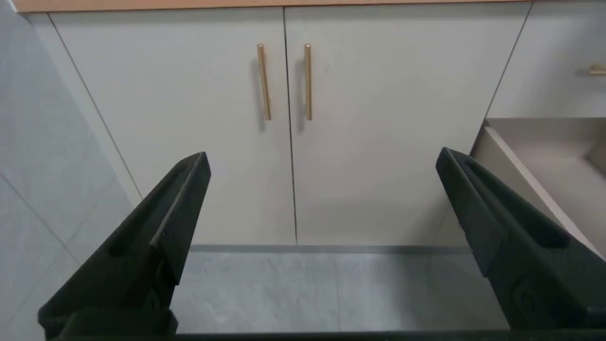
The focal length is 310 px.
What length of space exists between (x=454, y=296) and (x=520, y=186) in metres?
0.495

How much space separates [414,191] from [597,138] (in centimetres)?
46.3

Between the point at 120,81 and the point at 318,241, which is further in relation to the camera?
the point at 318,241

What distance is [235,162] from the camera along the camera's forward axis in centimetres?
71.0

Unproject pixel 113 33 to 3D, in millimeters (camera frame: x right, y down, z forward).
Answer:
(-323, -248, 526)

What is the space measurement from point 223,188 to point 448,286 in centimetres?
72.1

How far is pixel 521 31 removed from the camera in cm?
51.1

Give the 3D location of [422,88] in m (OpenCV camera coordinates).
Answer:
(0.232, -0.168, 0.581)

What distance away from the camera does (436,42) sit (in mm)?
523

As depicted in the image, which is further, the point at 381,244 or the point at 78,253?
the point at 381,244

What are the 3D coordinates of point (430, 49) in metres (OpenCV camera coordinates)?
(0.227, -0.223, 0.532)

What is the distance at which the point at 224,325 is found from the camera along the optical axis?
33.55 inches

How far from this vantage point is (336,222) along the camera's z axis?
33.33 inches

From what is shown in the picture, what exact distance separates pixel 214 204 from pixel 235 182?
0.329 feet

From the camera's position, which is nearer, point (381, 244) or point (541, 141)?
point (541, 141)

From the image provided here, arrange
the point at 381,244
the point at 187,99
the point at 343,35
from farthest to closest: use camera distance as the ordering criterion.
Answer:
the point at 381,244 → the point at 187,99 → the point at 343,35

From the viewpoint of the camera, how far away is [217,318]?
2.848 ft

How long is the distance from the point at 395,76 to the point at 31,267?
73.1cm

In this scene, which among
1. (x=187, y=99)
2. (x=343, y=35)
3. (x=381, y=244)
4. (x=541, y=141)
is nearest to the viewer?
(x=343, y=35)

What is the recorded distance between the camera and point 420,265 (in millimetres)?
975

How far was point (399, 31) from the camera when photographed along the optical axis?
51.4 centimetres

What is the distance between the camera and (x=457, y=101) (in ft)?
1.963

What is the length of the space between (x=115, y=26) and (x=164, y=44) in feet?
0.265
